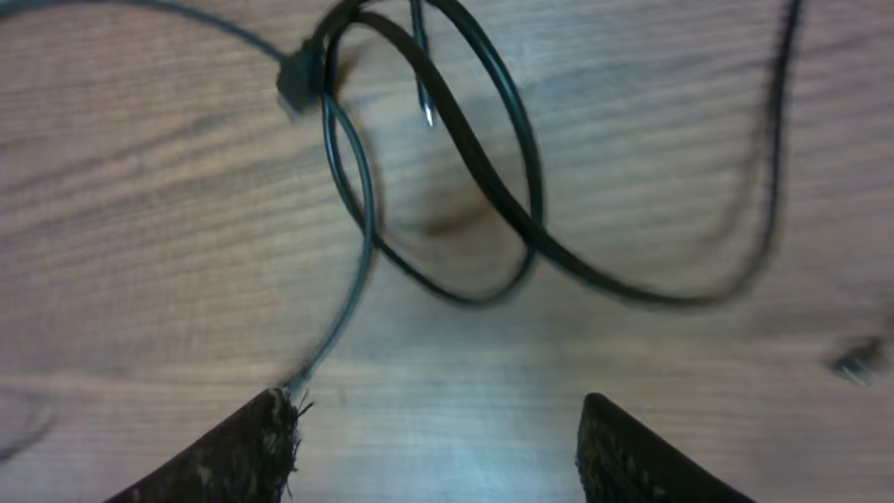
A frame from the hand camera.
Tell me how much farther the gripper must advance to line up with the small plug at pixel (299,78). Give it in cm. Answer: 13.7
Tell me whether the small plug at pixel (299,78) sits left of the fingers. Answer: Yes
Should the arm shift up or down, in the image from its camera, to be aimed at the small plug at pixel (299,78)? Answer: up
